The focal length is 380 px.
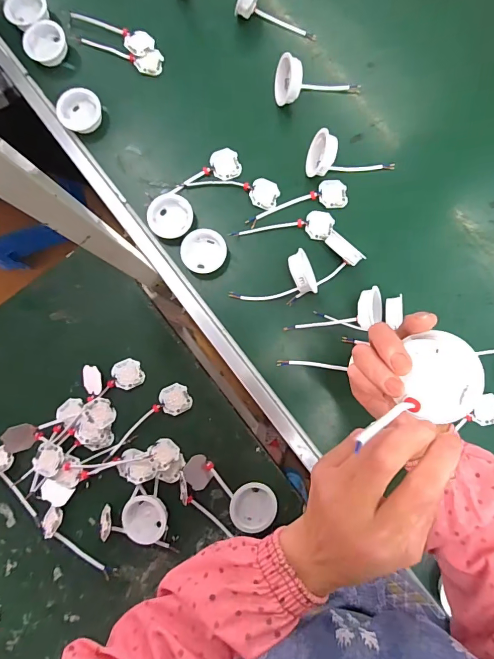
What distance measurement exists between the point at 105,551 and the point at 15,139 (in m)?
0.878

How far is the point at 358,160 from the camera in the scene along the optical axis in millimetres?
645

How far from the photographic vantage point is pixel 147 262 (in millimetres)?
640

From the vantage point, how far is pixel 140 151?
66.4 cm

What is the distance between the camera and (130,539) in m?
0.611

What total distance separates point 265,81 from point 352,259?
14.28 inches

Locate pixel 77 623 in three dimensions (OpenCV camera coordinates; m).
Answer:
(-0.268, 0.467, 0.624)

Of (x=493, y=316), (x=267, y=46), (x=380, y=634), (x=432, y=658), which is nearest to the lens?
(x=432, y=658)

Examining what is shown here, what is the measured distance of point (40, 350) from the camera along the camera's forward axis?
0.666 meters

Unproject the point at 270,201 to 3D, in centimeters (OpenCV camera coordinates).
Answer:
(4.0, -21.7, 63.6)

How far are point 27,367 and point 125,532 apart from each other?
31.5 centimetres

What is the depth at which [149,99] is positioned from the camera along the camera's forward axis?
0.669 meters

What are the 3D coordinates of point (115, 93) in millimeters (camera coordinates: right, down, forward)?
(-228, -414, 672)

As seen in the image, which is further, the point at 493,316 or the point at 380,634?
the point at 493,316

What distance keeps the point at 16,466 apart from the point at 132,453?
193 millimetres

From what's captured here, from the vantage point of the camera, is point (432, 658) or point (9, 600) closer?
point (432, 658)

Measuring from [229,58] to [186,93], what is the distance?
103 mm

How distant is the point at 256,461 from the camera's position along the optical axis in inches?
24.42

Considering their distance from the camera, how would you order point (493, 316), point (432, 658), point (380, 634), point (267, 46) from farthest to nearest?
point (267, 46) > point (493, 316) > point (380, 634) > point (432, 658)

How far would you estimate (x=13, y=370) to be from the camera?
66.3cm

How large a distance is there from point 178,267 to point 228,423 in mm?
271

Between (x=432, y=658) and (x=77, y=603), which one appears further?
(x=77, y=603)

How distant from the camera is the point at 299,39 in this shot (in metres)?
0.658
